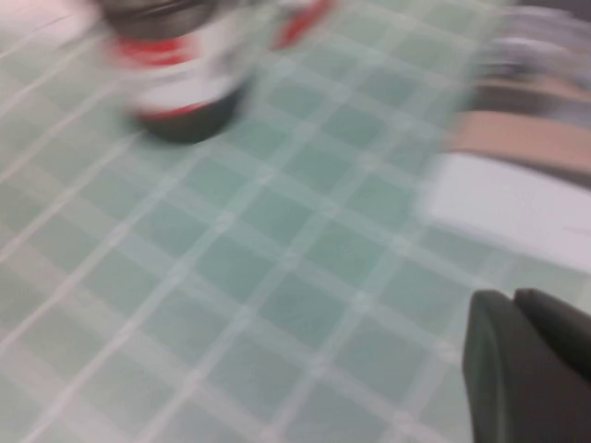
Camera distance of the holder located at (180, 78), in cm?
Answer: 23.8 cm
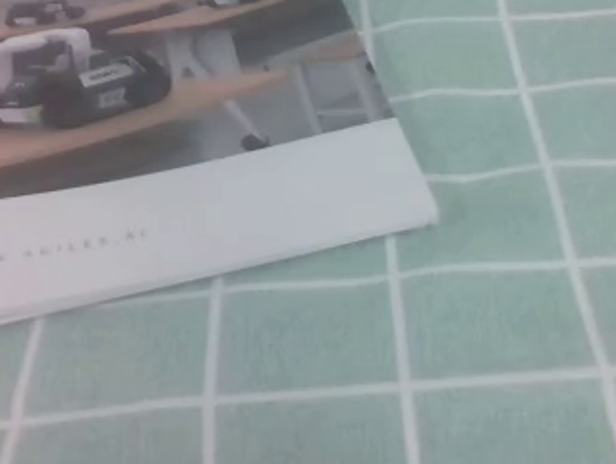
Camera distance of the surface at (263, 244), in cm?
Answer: 25.1 cm
